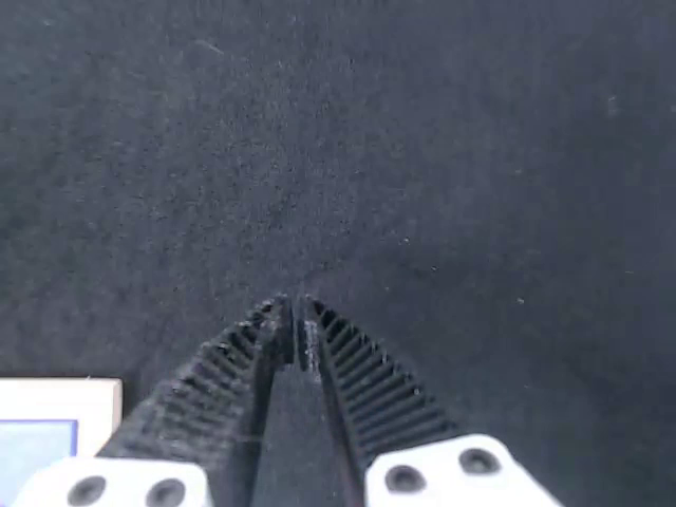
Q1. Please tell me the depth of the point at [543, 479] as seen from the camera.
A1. 7 inches from the camera.

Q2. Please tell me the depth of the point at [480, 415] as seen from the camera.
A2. 7 inches from the camera.

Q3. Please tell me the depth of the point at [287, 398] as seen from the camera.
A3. 7 inches from the camera.

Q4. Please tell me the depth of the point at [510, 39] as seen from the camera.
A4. 7 inches from the camera.

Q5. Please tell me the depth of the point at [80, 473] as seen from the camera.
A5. 3 inches from the camera.

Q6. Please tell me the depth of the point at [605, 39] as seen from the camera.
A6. 7 inches from the camera.

